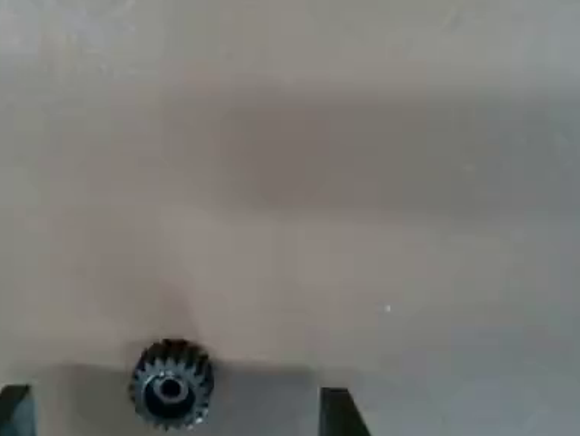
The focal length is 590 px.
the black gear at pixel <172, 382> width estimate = 21 millimetres
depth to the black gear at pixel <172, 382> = 155 millimetres
